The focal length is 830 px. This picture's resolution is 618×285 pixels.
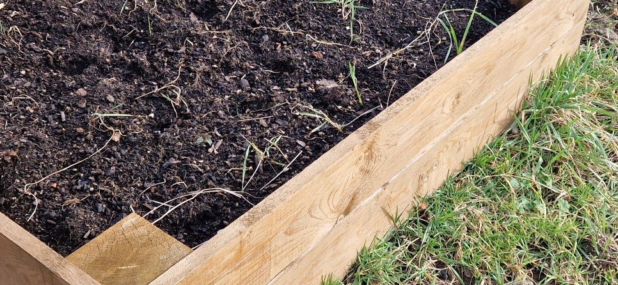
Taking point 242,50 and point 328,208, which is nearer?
point 328,208

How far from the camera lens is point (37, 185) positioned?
2.30 meters

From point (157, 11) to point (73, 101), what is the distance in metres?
0.54

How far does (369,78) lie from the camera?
9.10 feet

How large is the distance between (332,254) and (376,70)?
737 millimetres

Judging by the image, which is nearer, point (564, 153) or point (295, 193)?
point (295, 193)

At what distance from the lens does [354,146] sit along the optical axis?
7.15 feet

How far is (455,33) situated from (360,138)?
0.98 metres

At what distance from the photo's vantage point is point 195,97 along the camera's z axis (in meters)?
2.64

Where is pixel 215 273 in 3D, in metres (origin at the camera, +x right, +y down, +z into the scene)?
(-0.21, 0.29, 1.87)

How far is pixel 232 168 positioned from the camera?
2.40 meters

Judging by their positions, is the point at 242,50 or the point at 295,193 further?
the point at 242,50

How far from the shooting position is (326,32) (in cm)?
296

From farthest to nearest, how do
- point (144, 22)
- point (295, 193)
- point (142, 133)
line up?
point (144, 22), point (142, 133), point (295, 193)

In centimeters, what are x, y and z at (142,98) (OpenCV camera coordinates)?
(-52, -14, 264)

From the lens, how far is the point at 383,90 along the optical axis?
273 centimetres

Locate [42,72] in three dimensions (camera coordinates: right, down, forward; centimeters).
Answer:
(-86, -23, 273)

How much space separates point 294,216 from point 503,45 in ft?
3.36

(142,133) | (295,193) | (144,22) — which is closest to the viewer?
(295,193)

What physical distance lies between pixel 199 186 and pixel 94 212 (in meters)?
0.29

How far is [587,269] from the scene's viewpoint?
261 cm

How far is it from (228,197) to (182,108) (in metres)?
0.43

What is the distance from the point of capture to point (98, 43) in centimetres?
284
